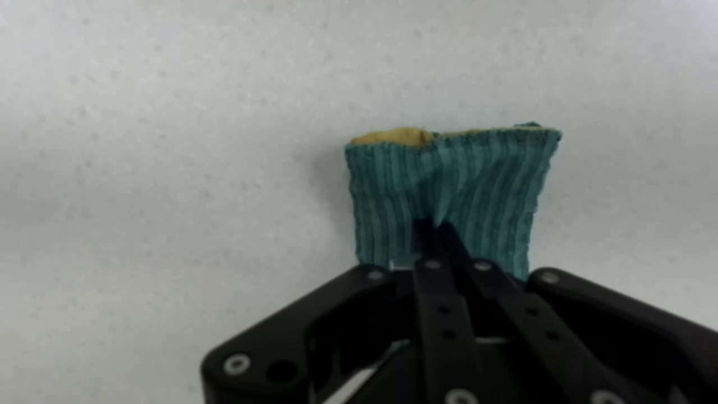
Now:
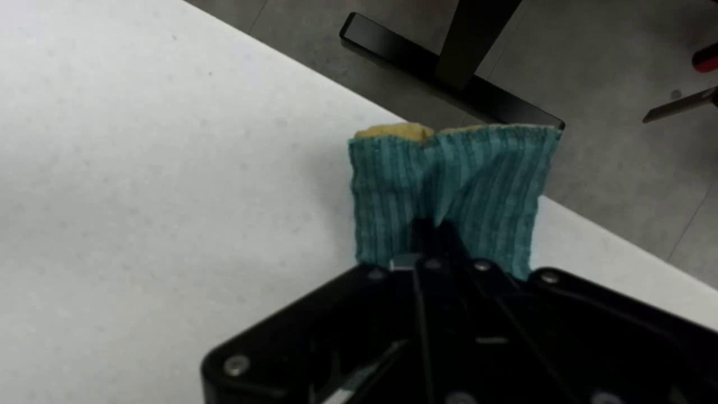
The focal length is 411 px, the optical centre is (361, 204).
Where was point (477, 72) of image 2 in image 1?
out of view
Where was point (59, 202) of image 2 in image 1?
out of view
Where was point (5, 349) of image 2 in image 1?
[17, 24]
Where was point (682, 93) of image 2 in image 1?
out of view
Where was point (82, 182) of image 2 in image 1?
out of view
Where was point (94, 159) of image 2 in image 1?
out of view
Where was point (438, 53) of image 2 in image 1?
out of view
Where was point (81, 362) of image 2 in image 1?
[106, 27]
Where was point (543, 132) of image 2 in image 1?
moved
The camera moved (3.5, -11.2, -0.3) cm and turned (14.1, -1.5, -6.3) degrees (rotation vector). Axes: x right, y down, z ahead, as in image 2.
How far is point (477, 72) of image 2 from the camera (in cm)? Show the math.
In image 1: out of view, so can't triangulate
Estimated depth ≈ 105.0 cm
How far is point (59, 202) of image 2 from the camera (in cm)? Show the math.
In image 1: out of view, so can't triangulate
Estimated depth ≈ 19.1 cm
